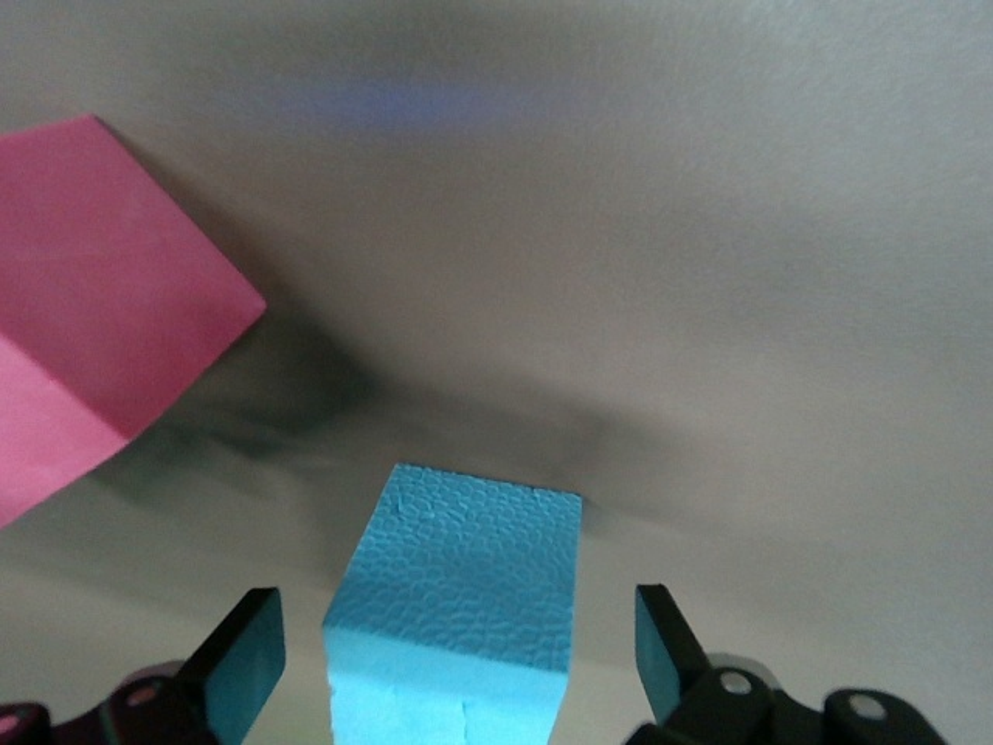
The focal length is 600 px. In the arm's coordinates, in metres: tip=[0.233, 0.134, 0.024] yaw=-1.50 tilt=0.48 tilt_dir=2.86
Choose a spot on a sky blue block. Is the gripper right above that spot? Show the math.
Sky blue block: pixel (458, 596)
Where the gripper would land: (460, 593)
Offset right in the image: about 0.003 m
Offset up in the image: about 0.019 m
Image right, in the arm's axes = (cos(yaw), sin(yaw)) = (cos(-1.50), sin(-1.50)) = (0.071, -0.997)
Image up, in the arm's axes = (-sin(yaw), cos(yaw)) = (0.997, 0.071)
Move = offset right * image right + offset up * image up = 0.003 * (0.071, -0.997) + 0.019 * (0.997, 0.071) = (0.019, -0.002) m
Target = tip + move = (0.233, 0.134) + (0.019, -0.002) = (0.252, 0.132) m
Distance to move = sqrt(0.019^2 + (-0.002)^2) = 0.019 m
Lined up (within 0.02 m)? 0.019 < 0.02, so yes
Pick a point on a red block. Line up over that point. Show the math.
Red block: pixel (93, 311)
Where the gripper would land: (460, 593)
Offset right in the image: about -0.069 m
Offset up in the image: about 0.086 m
Image right, in the arm's axes = (cos(yaw), sin(yaw)) = (cos(-1.50), sin(-1.50)) = (0.071, -0.997)
Image up, in the arm's axes = (-sin(yaw), cos(yaw)) = (0.997, 0.071)
Move = offset right * image right + offset up * image up = -0.069 * (0.071, -0.997) + 0.086 * (0.997, 0.071) = (0.081, 0.075) m
Target = tip + move = (0.233, 0.134) + (0.081, 0.075) = (0.314, 0.209) m
Distance to move = sqrt(0.081^2 + 0.075^2) = 0.110 m
Lined up before the move (within 0.02 m)? 0.110 >= 0.02, so no
